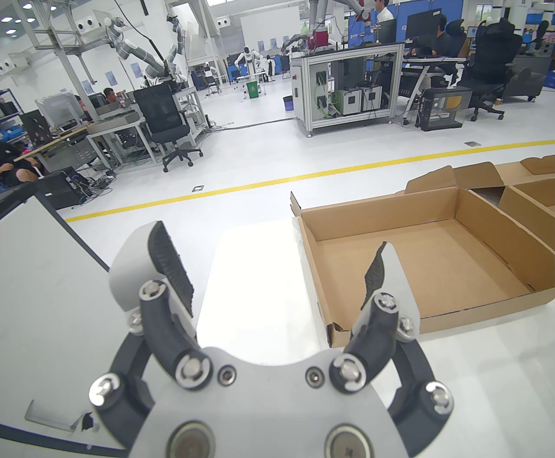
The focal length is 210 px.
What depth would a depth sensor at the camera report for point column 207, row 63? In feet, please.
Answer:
roughly 19.1 ft
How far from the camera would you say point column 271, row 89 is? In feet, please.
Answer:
roughly 18.2 ft
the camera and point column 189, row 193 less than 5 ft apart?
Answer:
no
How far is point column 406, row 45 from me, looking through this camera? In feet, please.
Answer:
roughly 8.1 ft
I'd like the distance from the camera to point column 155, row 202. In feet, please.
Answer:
roughly 7.4 ft
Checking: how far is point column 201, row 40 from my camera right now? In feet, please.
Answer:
roughly 16.5 ft
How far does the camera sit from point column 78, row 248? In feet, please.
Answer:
roughly 1.6 ft
